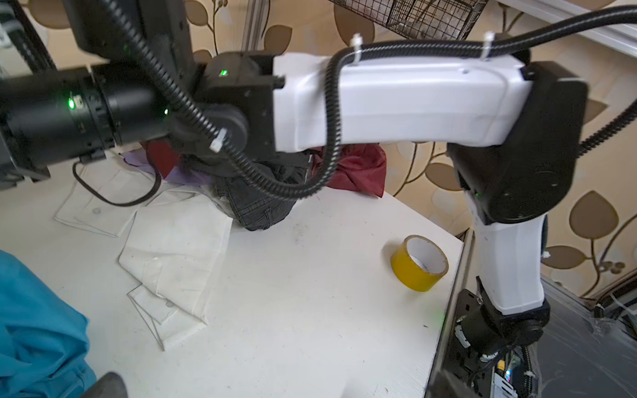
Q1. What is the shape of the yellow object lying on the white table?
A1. A ring, or short hollow cylinder

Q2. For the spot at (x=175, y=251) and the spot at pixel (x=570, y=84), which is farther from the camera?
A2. spot at (x=175, y=251)

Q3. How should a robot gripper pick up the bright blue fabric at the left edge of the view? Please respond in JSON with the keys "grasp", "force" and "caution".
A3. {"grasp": "pinch a raised fold of the fabric", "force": "gentle but firm enough to prevent slipping", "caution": "lift slowly and avoid snagging the fabric"}

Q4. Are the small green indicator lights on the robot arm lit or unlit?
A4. Lit

